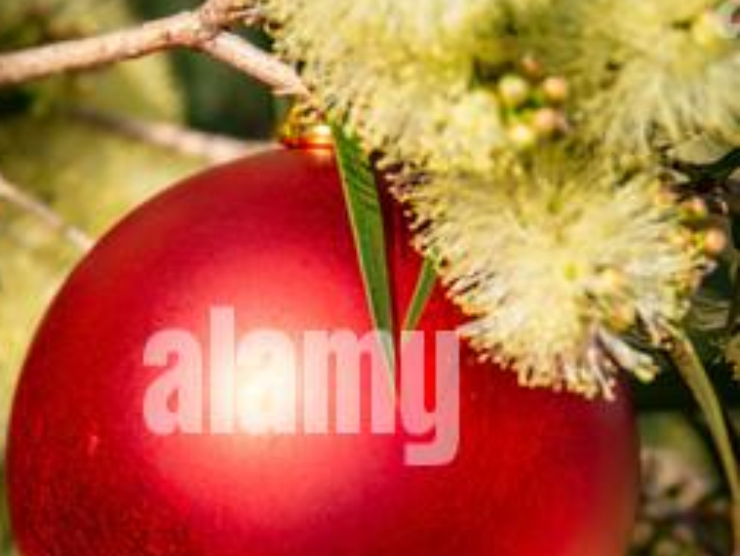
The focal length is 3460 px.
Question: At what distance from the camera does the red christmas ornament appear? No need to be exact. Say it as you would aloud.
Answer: Three hundred sixty-nine millimetres.

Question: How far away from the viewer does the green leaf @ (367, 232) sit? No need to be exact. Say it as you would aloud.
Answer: Three hundred sixty-five millimetres.

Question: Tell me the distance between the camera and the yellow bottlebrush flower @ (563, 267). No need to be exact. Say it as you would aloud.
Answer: Three hundred forty-six millimetres.

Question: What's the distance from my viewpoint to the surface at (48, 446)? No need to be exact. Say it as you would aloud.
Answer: Three hundred eighty-nine millimetres.

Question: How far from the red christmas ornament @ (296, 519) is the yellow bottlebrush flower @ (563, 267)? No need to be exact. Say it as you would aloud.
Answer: Forty-four millimetres.

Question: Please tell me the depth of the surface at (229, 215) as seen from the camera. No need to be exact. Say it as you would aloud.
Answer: Three hundred eighty-one millimetres.

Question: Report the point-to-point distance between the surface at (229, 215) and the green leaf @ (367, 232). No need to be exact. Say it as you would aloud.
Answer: Twenty-two millimetres.

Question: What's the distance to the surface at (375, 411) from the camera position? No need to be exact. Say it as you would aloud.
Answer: Three hundred sixty-eight millimetres.

